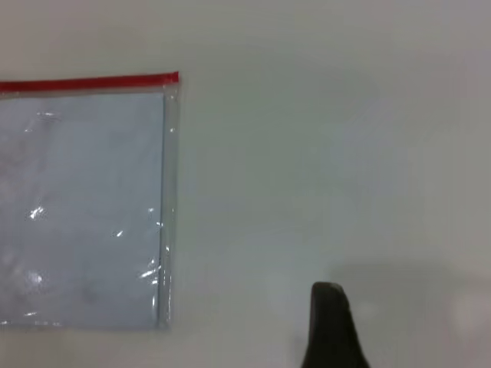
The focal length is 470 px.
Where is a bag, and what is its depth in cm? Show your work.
Position in the image: (84, 207)
Endpoints: (90, 78), (90, 328)
Apparent span = 328 - 78 = 250 px
True span ≈ 23.8 cm
Distance = focal length × true span / apparent span = 470 × 23.8 / 250 = 44.7 cm
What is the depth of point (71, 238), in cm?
43.4
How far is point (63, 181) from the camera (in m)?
0.447
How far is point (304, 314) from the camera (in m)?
0.396
